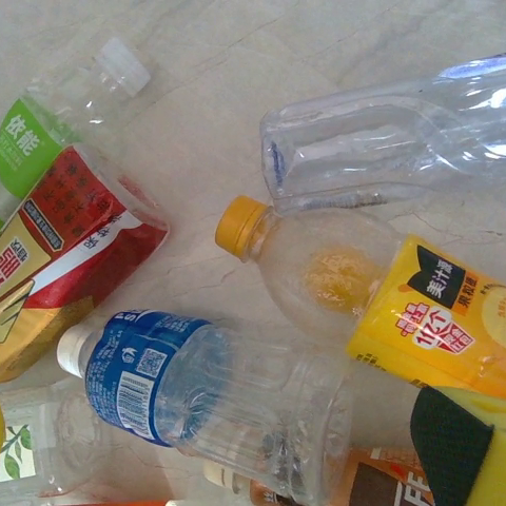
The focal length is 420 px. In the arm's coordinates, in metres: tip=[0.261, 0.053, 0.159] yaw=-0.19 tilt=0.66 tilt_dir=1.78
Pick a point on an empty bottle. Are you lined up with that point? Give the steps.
Empty bottle: at (395, 142)
Where the gripper would land if it went straight down: (265, 366)
Gap right in the image ≈ 0.060 m
Gap up in the image ≈ 0.098 m
Image right, in the arm's axes = (cos(yaw), sin(yaw)) = (cos(-0.19), sin(-0.19)) = (0.982, -0.189)
Image up, in the arm's axes = (-sin(yaw), cos(yaw)) = (0.189, 0.982)
Move = gap right × image right + gap up × image up = 0.060 × (0.982, -0.189) + 0.098 × (0.189, 0.982) = (0.077, 0.085) m
New position = tip + move = (0.261, 0.053) + (0.077, 0.085) = (0.338, 0.138) m
Distance to move = √(0.077² + 0.085²) = 0.115 m
Lined up (within 0.02 m)? 0.115 ≥ 0.02, so no
